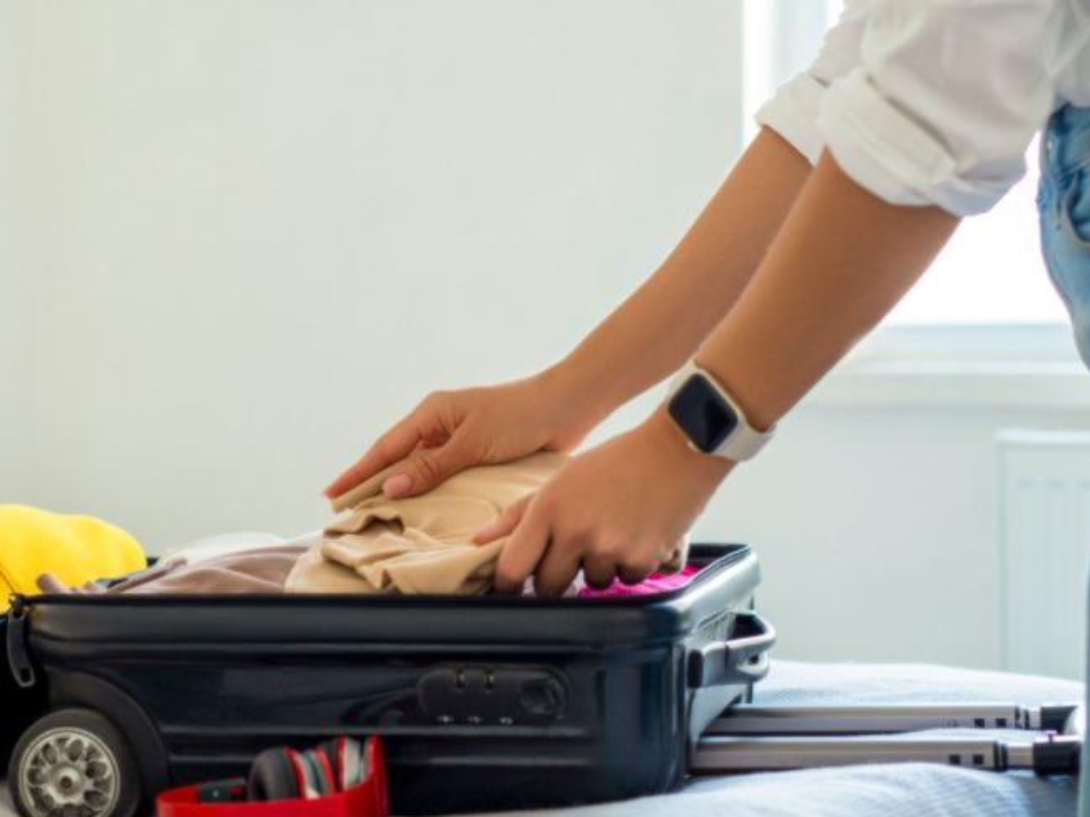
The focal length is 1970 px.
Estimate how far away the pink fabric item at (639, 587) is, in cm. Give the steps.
Opposite edges: (577, 596), (697, 573)
Actual size ≈ 7.5 cm
Size in pixels = √((697 − 577)² + (596 − 573)²) = 122 px
Distance = focal length × actual size / size in pixels = 1970 × 7.5 / 122 = 121.1 cm
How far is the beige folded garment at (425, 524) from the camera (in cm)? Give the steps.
Opposite edges: (284, 588), (565, 458)
Actual size ≈ 19.4 cm
Size in pixels = √((565 − 284)² + (588 − 458)²) = 310 px
Distance = focal length × actual size / size in pixels = 1970 × 19.4 / 310 = 123.3 cm
